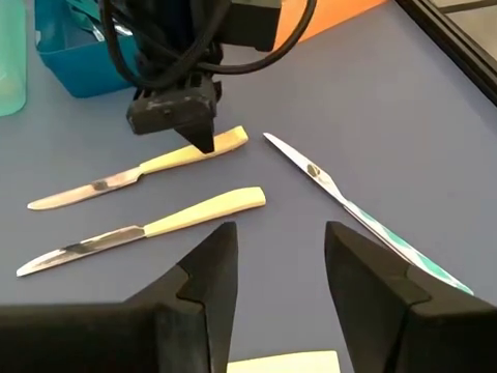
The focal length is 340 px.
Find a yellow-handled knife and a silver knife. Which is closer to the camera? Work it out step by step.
Yellow-handled knife: pixel (229, 140), depth ≈ 34.1 cm
Silver knife: pixel (244, 198), depth ≈ 30.2 cm
Comparison: 30.2 < 34.1
Closer to the camera: silver knife
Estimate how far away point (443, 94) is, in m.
0.389
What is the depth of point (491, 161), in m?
0.337
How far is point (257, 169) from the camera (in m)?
0.333
